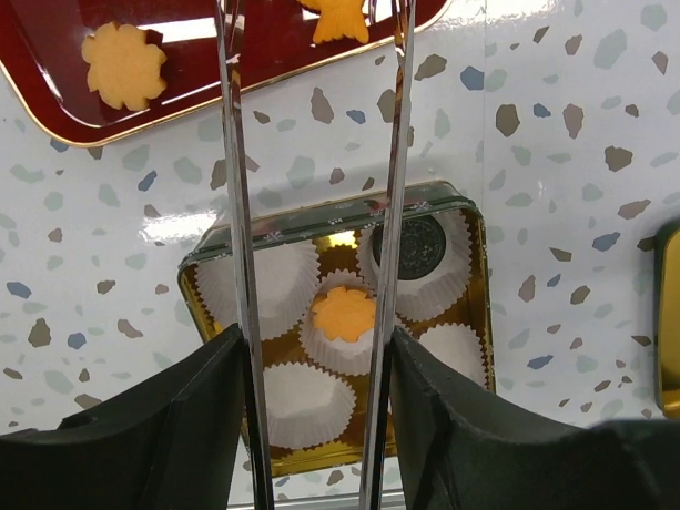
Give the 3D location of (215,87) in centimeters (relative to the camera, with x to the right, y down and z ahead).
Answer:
(-7.0, -9.4, 24.3)

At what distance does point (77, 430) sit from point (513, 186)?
10.58 inches

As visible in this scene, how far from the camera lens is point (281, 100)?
0.252 metres

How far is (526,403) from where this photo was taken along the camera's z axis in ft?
1.132

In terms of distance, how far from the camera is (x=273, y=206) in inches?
10.88

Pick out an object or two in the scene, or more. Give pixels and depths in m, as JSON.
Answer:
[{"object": "dark cookie", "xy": [412, 246], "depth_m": 0.269}, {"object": "tin", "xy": [312, 215], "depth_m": 0.255}, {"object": "red tray", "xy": [46, 58], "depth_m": 0.237}, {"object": "cookies", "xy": [124, 64], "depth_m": 0.227}, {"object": "orange cookie", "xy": [344, 313], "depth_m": 0.283}]

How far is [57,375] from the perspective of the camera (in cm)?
32.3

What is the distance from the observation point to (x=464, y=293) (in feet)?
0.892

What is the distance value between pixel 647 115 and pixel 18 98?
14.10 inches

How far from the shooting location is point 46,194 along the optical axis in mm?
269

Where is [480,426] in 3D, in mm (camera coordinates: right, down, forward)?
(22, 27, 67)

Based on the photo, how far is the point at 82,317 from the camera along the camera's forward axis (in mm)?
304

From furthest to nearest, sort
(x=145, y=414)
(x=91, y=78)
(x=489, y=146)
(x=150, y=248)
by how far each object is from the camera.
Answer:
(x=150, y=248)
(x=489, y=146)
(x=91, y=78)
(x=145, y=414)

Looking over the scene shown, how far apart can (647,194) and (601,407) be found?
0.179 meters

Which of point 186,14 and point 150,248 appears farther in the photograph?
point 150,248

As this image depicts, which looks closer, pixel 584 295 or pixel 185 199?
pixel 185 199

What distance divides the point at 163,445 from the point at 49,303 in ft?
0.939

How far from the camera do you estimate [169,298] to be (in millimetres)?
300
